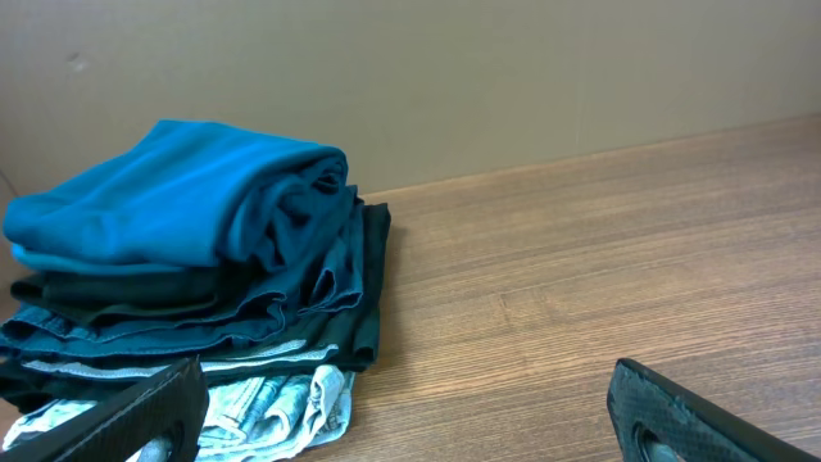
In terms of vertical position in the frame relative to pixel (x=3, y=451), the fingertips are further up.
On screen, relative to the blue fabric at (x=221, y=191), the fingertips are lower.
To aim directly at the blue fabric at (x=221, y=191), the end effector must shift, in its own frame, down.
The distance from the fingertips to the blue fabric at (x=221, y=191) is 247 millimetres.
